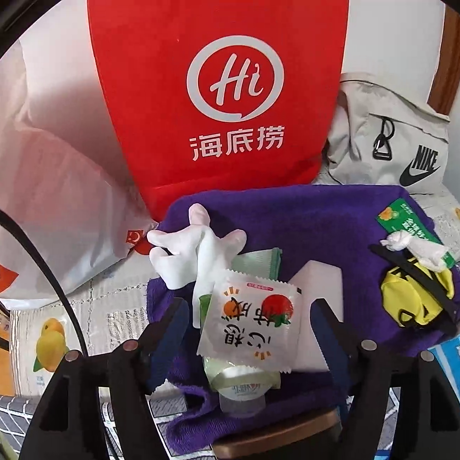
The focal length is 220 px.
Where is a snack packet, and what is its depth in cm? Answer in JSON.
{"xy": [252, 325], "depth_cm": 13.7}
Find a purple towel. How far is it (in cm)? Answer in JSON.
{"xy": [326, 224], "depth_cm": 25.3}
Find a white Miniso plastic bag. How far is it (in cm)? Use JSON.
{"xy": [80, 221], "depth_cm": 15.1}
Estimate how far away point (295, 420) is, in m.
0.098
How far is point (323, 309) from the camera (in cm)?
10.0
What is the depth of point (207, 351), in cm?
12.9
